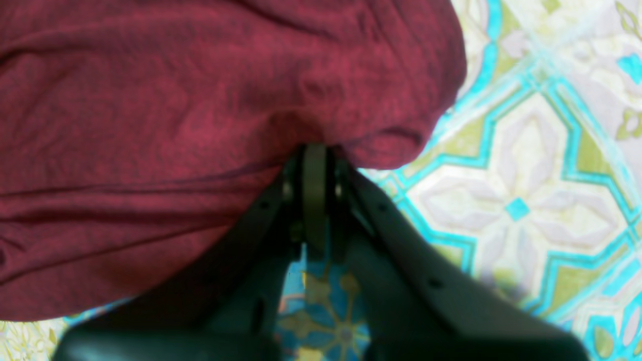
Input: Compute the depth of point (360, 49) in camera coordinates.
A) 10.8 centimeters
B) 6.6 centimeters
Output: A
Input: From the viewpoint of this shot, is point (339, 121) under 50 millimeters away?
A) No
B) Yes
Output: A
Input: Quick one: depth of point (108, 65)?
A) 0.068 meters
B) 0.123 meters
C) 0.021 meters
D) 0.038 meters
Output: B
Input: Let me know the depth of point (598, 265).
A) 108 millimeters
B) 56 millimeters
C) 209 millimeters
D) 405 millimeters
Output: A
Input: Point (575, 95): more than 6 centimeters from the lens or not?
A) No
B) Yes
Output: B
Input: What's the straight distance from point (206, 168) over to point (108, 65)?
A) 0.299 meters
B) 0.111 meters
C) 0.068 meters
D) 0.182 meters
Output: C
